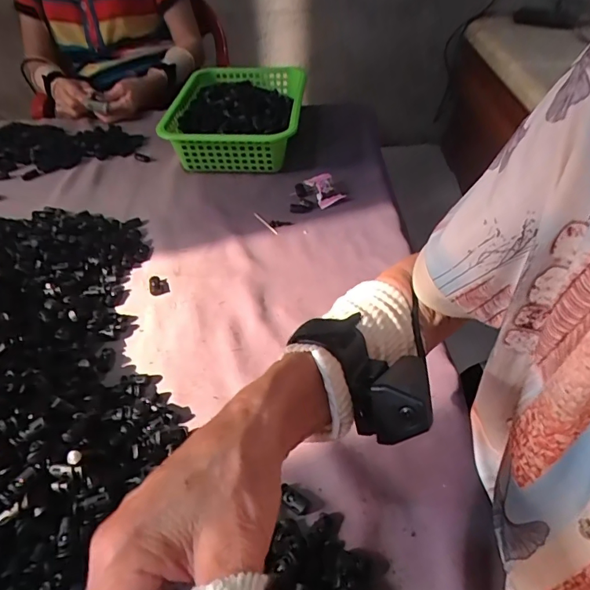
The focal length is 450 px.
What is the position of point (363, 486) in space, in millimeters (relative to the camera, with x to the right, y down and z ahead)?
(58, 160, 380)

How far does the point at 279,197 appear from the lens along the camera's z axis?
706mm

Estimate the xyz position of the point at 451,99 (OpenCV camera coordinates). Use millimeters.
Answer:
(571, -713, 1654)

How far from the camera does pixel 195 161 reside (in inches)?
29.40

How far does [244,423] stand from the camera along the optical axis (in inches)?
7.89

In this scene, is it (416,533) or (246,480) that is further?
(416,533)

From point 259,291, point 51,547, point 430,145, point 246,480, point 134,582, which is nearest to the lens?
point 134,582

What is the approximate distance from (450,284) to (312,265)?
29.3 centimetres

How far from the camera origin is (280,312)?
530 millimetres

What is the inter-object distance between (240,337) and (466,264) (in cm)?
27.8

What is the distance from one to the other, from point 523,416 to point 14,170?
0.852 metres

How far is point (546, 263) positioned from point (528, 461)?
11.4 cm

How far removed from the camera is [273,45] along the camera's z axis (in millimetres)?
1586

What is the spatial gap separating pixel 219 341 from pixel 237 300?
0.063 meters

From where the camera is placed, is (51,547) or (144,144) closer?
(51,547)

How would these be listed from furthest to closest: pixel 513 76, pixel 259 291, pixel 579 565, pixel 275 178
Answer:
pixel 513 76, pixel 275 178, pixel 259 291, pixel 579 565

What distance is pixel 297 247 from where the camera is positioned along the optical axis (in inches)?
24.47

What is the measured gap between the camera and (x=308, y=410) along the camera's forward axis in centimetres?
24.5

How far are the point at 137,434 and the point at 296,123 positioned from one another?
0.528 metres

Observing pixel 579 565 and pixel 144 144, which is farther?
pixel 144 144

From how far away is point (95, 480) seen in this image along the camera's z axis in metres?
0.359

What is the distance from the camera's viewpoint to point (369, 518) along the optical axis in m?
0.358

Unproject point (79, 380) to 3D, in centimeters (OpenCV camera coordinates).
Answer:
(-21.3, 8.4, 44.9)
